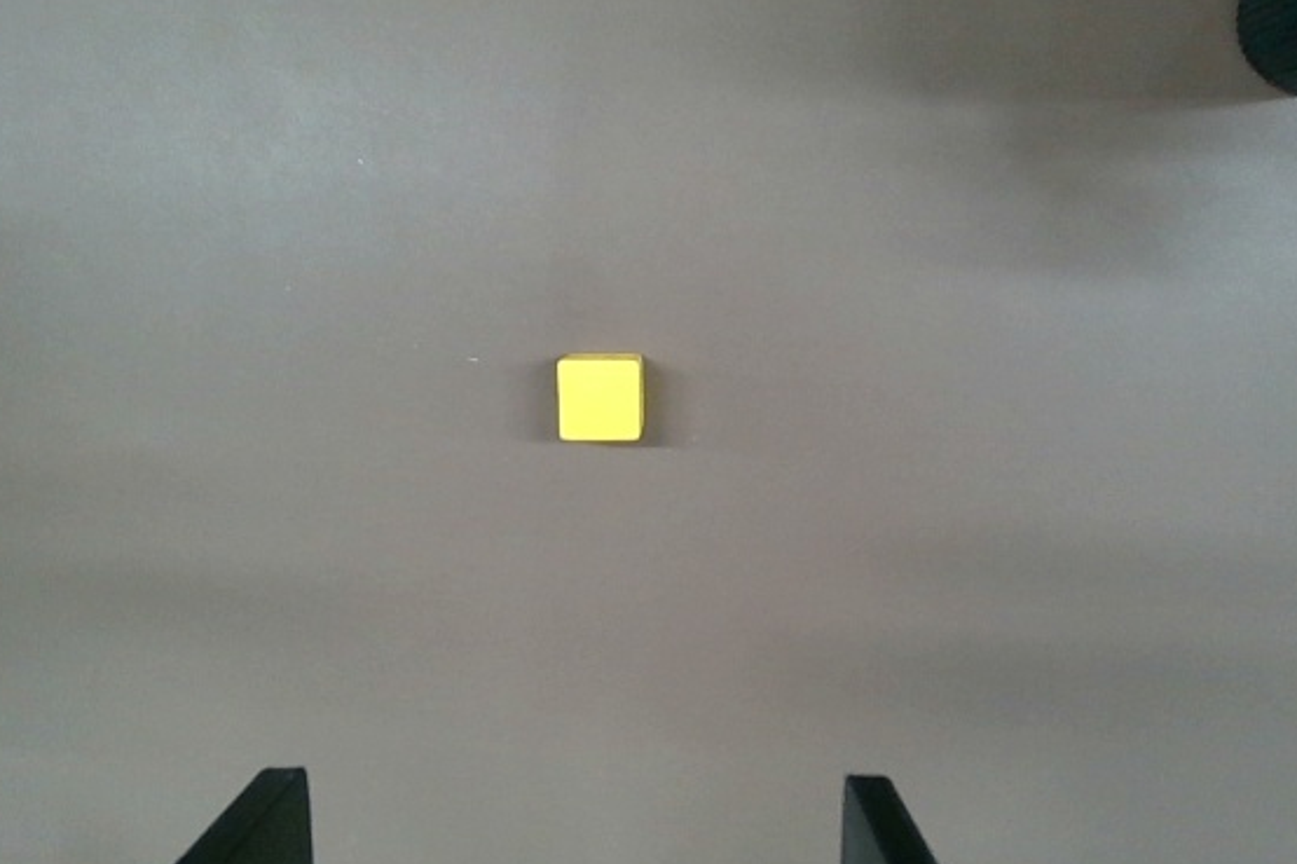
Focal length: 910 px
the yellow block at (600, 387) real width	5 cm
